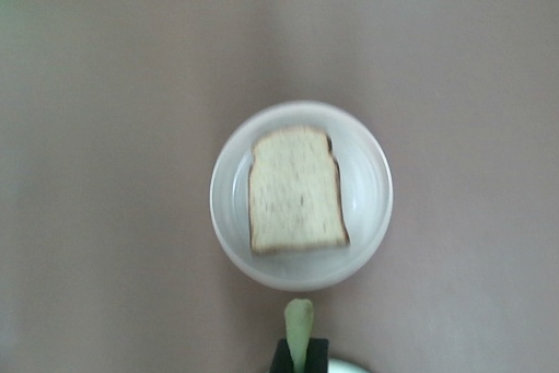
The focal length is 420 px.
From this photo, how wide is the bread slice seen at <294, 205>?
101 mm wide.

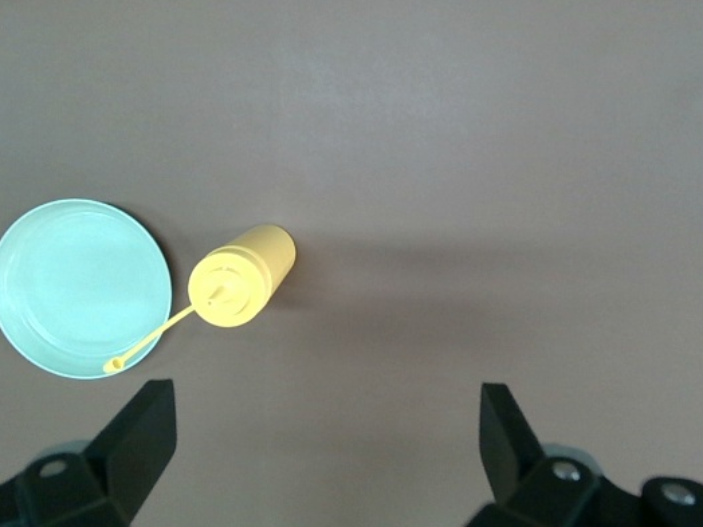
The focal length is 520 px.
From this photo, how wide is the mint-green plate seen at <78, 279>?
194 mm wide.

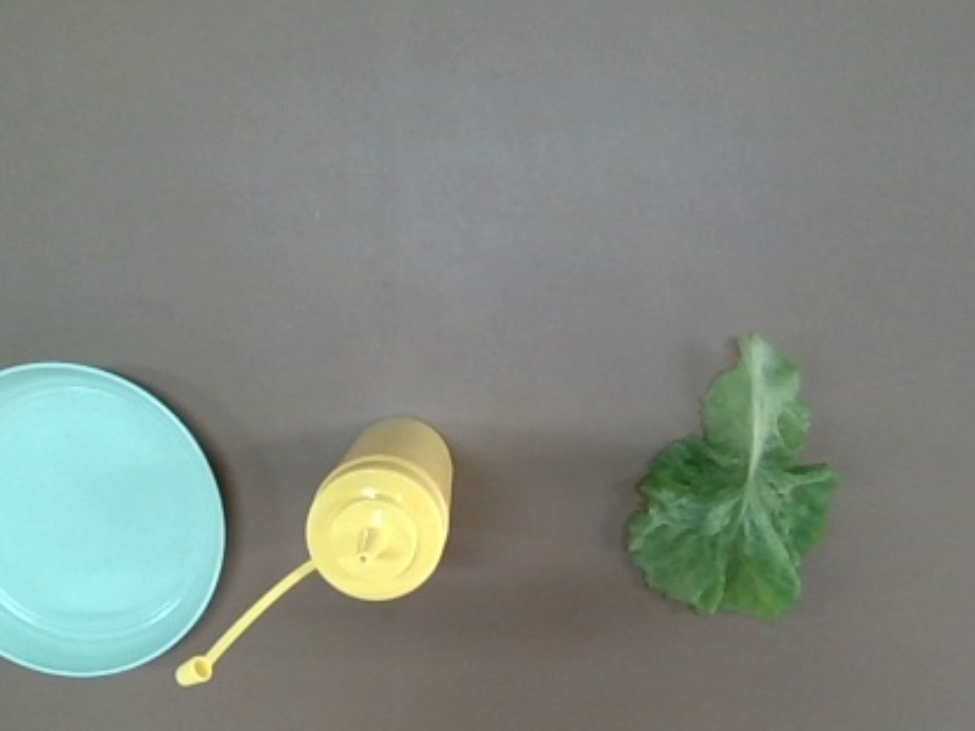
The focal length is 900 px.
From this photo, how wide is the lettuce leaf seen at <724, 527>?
105 mm wide.

